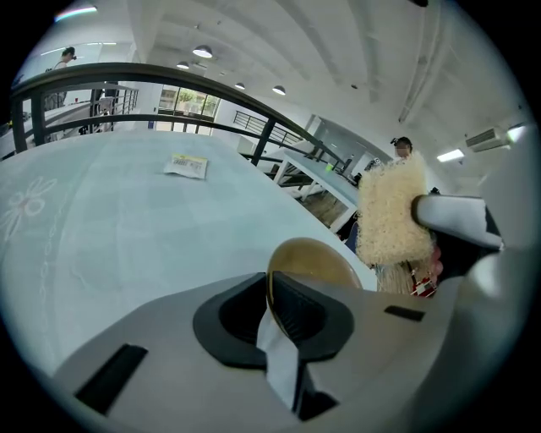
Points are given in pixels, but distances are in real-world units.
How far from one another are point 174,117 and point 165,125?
6.46m

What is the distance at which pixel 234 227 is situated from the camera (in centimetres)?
18.7

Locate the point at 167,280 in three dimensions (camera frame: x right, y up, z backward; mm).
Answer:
(-99, -67, -97)

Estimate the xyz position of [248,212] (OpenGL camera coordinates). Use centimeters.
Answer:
(-3.7, -0.2, -22.6)

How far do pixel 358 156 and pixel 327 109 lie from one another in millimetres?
2202

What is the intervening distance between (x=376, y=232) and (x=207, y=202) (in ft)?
0.73

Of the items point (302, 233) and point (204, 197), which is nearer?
point (204, 197)

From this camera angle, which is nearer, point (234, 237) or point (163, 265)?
point (163, 265)

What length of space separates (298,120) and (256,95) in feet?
8.94

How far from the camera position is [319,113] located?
4.07 meters

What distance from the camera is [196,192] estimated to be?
0.671ft

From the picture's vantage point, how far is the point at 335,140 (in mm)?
4611

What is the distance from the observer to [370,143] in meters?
3.44

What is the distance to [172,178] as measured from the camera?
20.1 cm

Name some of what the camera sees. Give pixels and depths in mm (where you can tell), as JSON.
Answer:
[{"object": "sponge", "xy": [391, 211]}, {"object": "dark railing", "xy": [127, 76]}, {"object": "bowl", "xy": [314, 259], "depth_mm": 144}]

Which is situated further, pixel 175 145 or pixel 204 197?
pixel 175 145

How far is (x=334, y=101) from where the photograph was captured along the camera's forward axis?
3.54 metres

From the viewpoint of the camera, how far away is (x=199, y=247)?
139 mm
